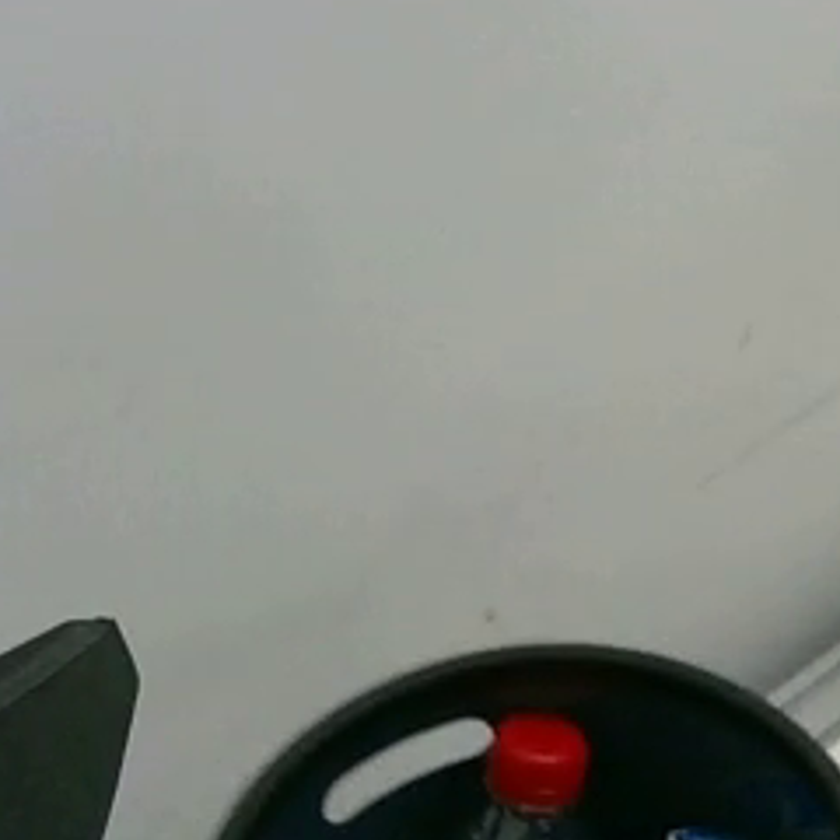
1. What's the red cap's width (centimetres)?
3
